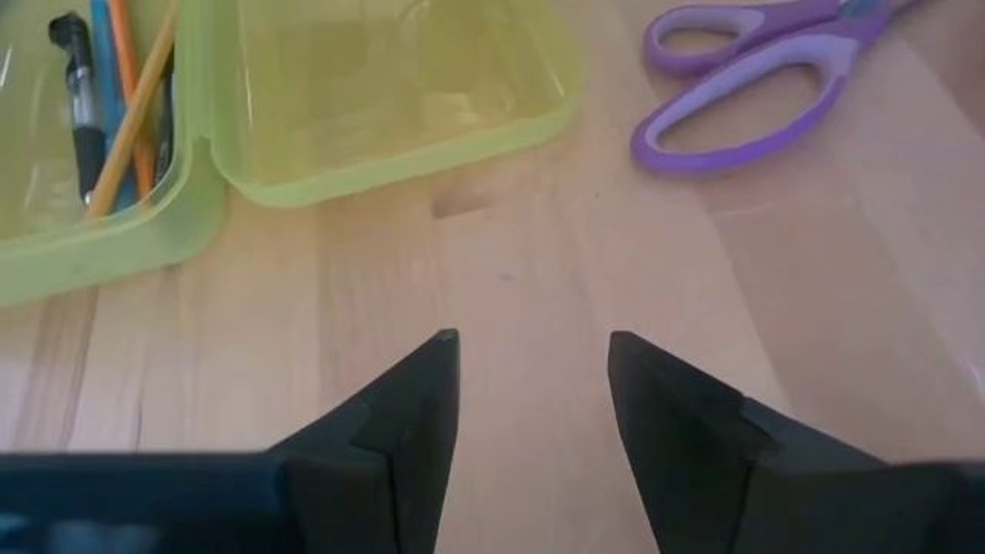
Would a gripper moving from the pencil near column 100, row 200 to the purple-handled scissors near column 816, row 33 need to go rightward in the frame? Yes
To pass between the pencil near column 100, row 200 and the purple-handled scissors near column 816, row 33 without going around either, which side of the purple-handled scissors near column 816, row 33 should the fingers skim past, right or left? Left
